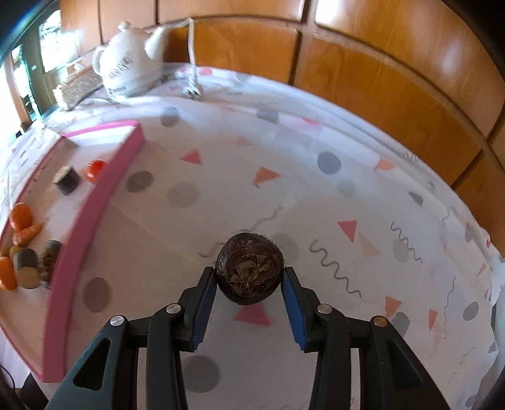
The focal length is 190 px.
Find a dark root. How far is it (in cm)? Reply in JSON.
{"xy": [249, 272], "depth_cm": 10.9}
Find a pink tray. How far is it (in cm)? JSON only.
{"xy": [104, 196], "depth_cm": 15.5}
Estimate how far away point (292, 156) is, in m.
0.217
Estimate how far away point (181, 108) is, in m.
0.223
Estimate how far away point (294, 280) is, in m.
0.100
